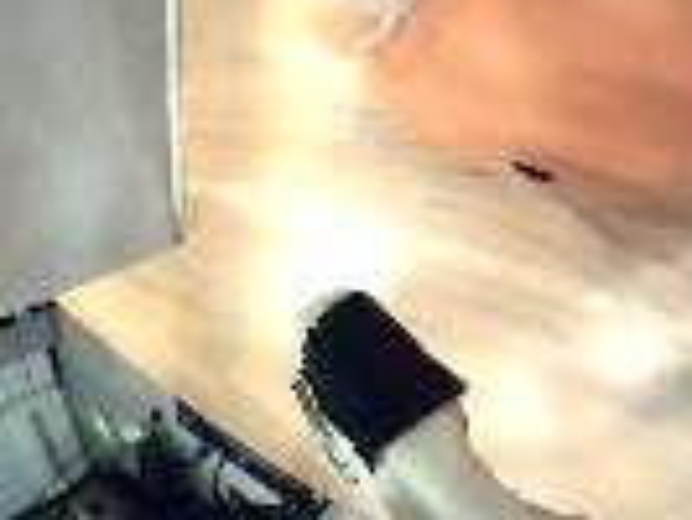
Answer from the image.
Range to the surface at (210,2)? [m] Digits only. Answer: 0.186
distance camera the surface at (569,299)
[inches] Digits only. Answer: 6.3
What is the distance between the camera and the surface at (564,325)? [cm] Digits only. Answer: 16.5
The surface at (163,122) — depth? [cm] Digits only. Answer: 21.6
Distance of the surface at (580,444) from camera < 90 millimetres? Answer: no
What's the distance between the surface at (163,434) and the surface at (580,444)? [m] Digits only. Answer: 2.555
